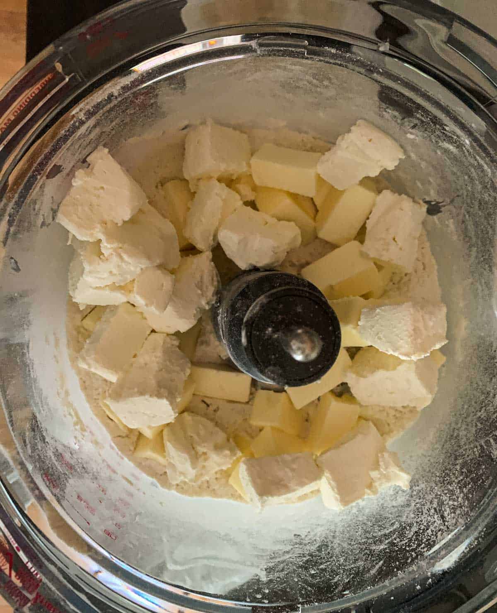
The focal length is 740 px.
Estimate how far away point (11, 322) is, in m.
0.265
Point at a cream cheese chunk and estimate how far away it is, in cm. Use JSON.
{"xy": [151, 384], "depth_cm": 27.9}
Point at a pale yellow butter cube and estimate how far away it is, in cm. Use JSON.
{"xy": [343, 272], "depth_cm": 29.2}
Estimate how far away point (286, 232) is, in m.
0.286
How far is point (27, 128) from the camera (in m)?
0.247
